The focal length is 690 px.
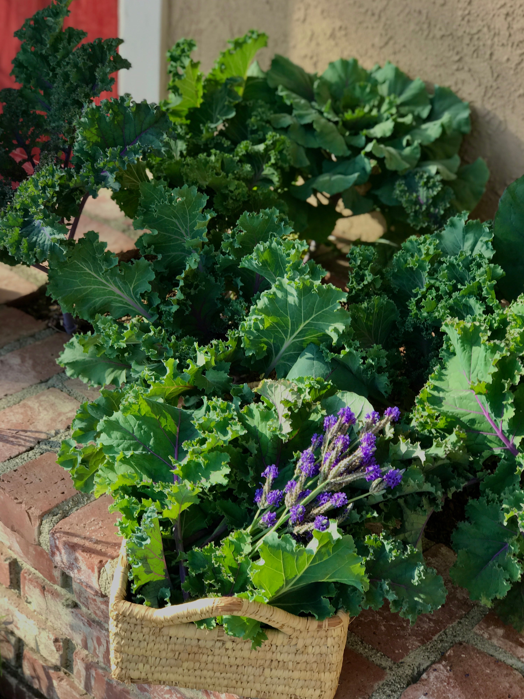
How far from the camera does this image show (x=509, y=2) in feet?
7.41

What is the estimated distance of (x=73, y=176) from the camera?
1.62 meters

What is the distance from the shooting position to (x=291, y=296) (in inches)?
56.2

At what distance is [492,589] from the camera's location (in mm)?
1288

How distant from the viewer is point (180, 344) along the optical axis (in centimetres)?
155

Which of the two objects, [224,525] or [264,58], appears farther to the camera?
[264,58]

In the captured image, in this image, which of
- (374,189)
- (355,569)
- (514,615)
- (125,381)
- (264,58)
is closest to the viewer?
(355,569)

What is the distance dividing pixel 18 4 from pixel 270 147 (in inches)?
76.3

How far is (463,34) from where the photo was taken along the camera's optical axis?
2.40 metres

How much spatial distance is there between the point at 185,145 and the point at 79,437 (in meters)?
1.21

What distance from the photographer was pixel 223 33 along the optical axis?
302 cm

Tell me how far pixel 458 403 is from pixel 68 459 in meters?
0.79

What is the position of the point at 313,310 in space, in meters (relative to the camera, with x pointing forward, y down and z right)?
(1.42, -0.08, 0.11)

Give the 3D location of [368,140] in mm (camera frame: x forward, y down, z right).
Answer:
(2469, -748, 382)

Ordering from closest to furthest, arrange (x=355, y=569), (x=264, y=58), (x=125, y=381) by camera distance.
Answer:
(x=355, y=569), (x=125, y=381), (x=264, y=58)

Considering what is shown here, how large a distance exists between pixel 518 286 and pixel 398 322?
322 millimetres

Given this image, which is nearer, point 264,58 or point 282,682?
point 282,682

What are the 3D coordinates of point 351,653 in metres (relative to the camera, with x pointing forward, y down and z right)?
(1.28, 0.57, 0.17)

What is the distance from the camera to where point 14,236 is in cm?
156

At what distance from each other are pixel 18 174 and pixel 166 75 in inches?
63.8

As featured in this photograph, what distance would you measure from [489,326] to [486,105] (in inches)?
52.4

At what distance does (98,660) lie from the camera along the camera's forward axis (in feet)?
5.22
